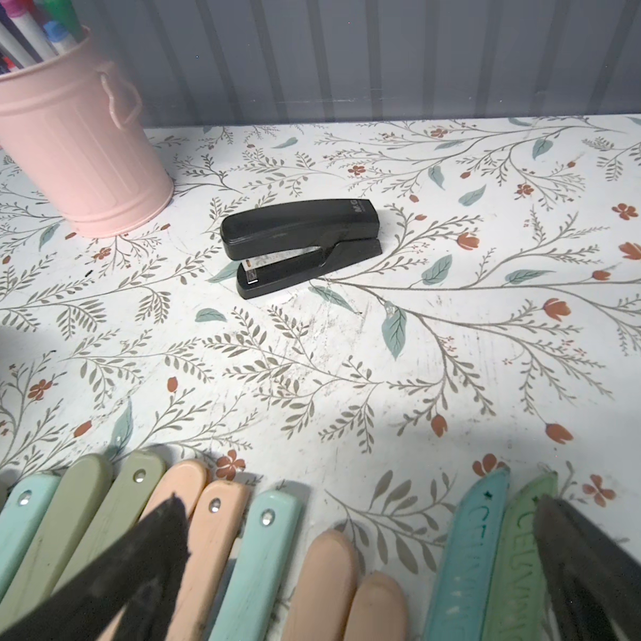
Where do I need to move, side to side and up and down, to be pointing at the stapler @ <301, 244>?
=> Left 1.8 inches, then up 0.8 inches.
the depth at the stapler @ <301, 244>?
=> ~9.2 inches.
